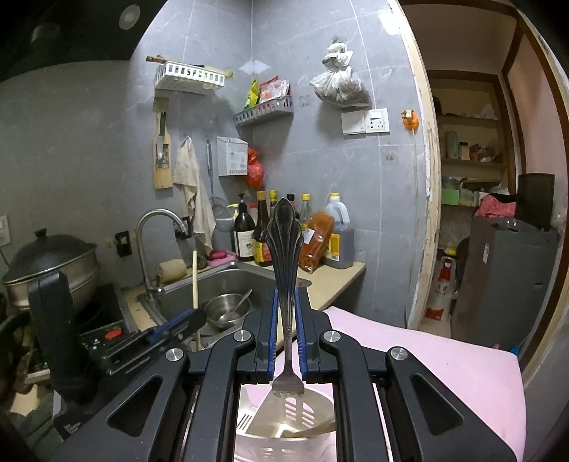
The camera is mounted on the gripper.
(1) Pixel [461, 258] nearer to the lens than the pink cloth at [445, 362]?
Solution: no
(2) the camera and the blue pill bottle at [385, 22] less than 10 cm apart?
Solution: not found
